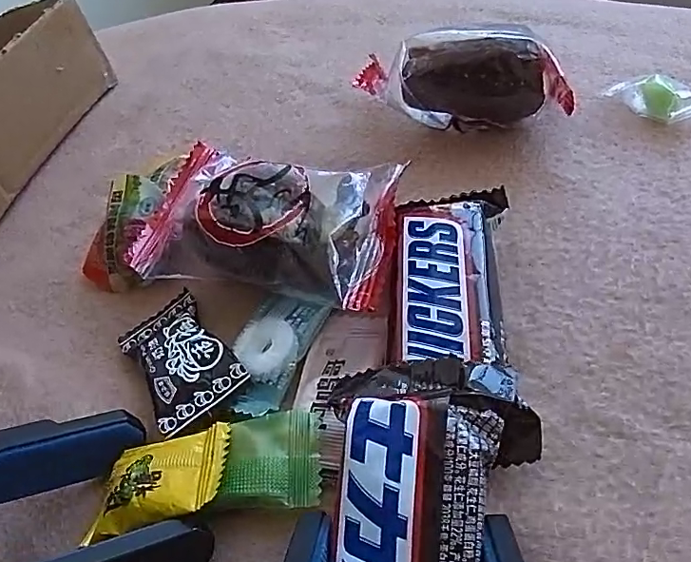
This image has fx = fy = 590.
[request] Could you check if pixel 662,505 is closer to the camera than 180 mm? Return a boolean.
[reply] True
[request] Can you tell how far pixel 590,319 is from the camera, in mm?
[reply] 143 mm.
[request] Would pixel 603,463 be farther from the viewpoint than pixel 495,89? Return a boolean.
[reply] False
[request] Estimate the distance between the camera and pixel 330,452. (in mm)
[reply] 134 mm.
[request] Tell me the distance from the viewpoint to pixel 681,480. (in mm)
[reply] 110 mm.
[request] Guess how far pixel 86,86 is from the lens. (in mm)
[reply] 285 mm.
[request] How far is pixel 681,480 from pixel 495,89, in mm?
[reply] 131 mm.
